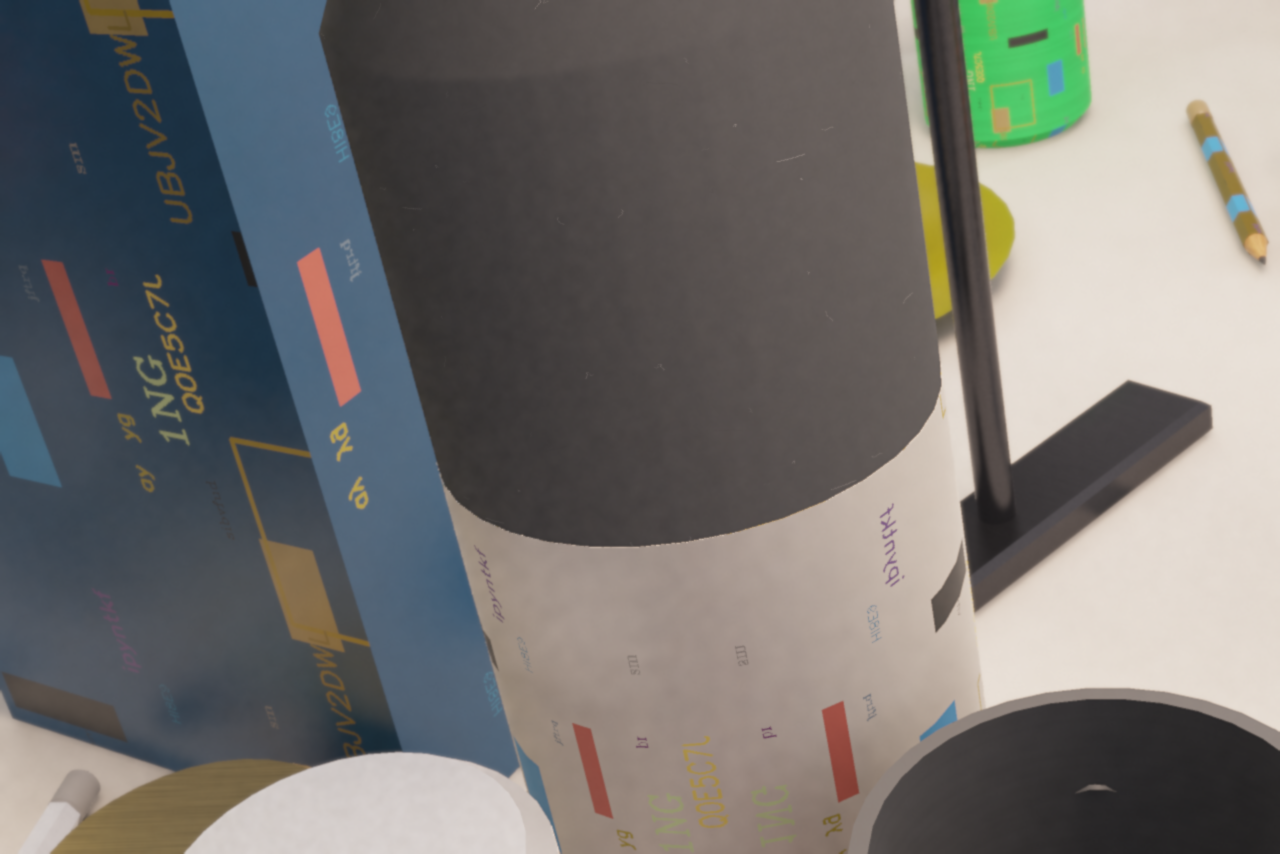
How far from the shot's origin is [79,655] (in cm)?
54.1

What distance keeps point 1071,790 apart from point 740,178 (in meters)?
0.122

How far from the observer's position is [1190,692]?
1.630ft

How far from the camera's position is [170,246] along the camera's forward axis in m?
0.428

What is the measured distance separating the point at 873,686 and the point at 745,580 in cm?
3.4

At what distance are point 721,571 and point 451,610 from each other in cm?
18.5

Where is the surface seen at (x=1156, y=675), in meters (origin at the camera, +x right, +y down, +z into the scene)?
(0.129, 0.062, 0.505)

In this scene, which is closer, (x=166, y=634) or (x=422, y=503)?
(x=422, y=503)

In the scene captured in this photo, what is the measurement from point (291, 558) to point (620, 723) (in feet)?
0.503

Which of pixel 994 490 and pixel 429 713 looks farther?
pixel 994 490

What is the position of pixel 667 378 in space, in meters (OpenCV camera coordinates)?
(0.004, -0.007, 0.296)

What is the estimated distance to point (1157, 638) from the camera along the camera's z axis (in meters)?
0.517

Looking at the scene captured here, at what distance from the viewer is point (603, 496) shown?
30.8 cm

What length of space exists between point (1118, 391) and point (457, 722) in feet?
0.762

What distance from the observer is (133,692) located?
53.6 cm

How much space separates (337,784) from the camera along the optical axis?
0.328m

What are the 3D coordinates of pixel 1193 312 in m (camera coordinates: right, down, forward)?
(0.181, -0.038, 0.661)

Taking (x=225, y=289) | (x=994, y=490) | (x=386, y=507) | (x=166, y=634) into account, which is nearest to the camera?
(x=225, y=289)

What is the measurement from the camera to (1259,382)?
0.616 metres

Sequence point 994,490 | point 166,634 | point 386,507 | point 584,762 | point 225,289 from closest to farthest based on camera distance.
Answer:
point 584,762 < point 225,289 < point 386,507 < point 166,634 < point 994,490

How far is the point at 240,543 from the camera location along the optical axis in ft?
1.547

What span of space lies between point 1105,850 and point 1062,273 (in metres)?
0.389

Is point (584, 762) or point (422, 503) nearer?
point (584, 762)
